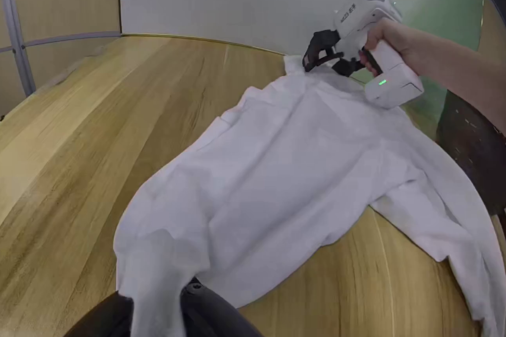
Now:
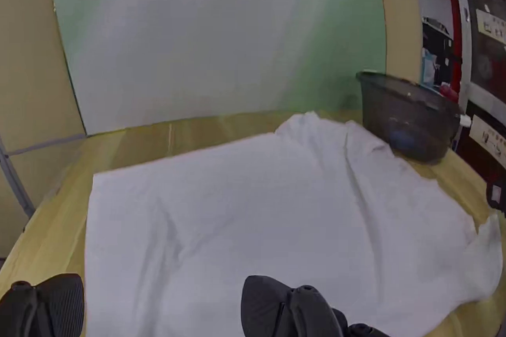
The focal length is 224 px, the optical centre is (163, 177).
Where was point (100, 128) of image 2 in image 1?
[139, 30]
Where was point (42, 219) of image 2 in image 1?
[30, 109]
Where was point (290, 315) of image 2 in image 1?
on the gripper
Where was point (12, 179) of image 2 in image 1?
[24, 74]
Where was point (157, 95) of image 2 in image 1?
[219, 9]
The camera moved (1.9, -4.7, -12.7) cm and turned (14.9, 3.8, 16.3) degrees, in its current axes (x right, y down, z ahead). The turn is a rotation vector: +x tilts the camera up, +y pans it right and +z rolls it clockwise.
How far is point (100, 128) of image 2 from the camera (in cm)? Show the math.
Match in image 1: (139, 30)
Lens distortion: too large to triangulate
Estimated depth ≈ 70.1 cm
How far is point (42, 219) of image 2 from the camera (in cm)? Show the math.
Match in image 1: (30, 109)
Lens distortion: too large to triangulate
Estimated depth ≈ 38.7 cm
